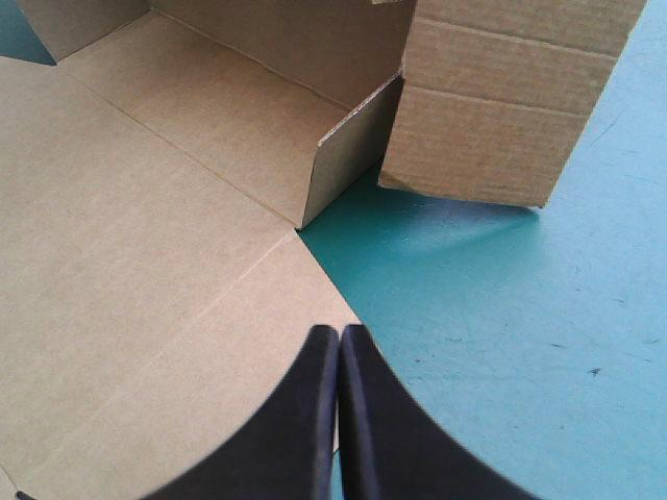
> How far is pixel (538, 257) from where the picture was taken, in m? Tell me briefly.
Estimated at 0.279 metres.
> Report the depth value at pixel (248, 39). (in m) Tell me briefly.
I'd say 0.394 metres.
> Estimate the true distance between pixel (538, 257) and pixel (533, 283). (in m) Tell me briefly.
That's roughly 0.017 metres.
